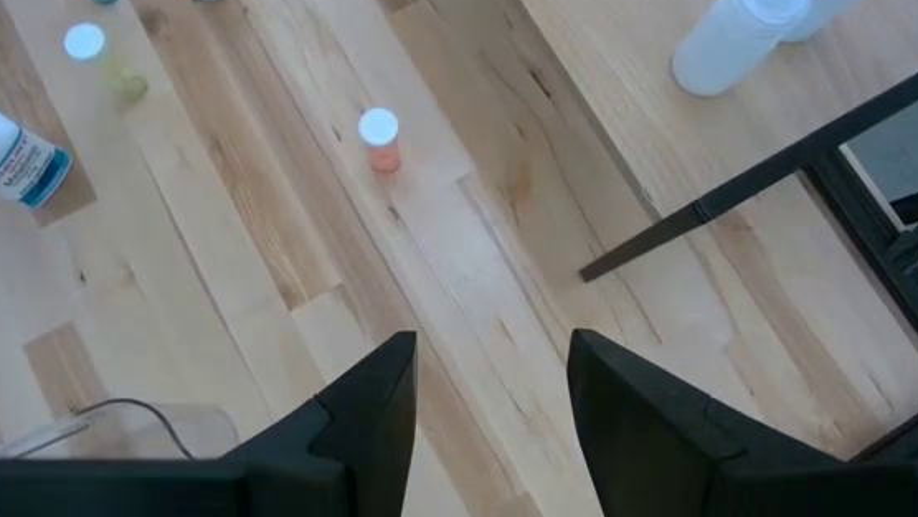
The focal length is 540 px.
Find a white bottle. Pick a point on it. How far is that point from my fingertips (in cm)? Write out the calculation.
Where the fingertips would meet: pixel (494, 353), depth ≈ 10.9 cm
White bottle: pixel (761, 4), depth ≈ 21.7 cm
Ahead = object depth - fingertip depth = 21.7 - 10.9 = 10.8 cm
Right of the fingertips ≈ 12.0 cm
Down from the fingertips ≈ -12.4 cm
Straight-line distance = √(ahead² + right² + down²) = √(10.8² + 12.0² + (-12.4)²) = 20.4 cm
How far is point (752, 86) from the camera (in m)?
0.27
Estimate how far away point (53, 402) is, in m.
0.38
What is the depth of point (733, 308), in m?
0.40
